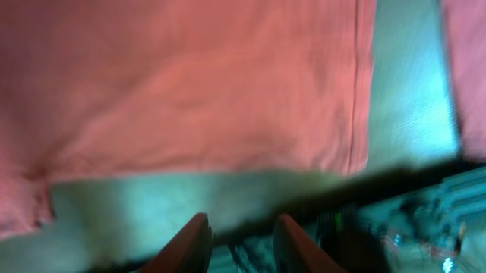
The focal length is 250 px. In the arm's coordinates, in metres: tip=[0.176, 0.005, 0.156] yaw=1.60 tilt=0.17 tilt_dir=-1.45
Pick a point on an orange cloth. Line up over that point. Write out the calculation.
Orange cloth: pixel (154, 86)
Where the gripper would land: (271, 98)
Error right in the image ~ -0.125 m
Error up in the image ~ 0.007 m
Image right, in the arm's axes = (cos(yaw), sin(yaw)) = (cos(1.60), sin(1.60)) = (-0.029, 1.000)
Image up, in the arm's axes = (-sin(yaw), cos(yaw)) = (-1.000, -0.029)
Move = error right * image right + error up * image up = -0.125 * (-0.029, 1.000) + 0.007 * (-1.000, -0.029) = (-0.003, -0.125) m
Target = tip + move = (0.176, 0.005) + (-0.003, -0.125) = (0.173, -0.120) m
Distance to move = sqrt((-0.003)**2 + (-0.125)**2) = 0.125 m
Lined up to begin with (within 0.02 m)? 0.125 >= 0.02, so no
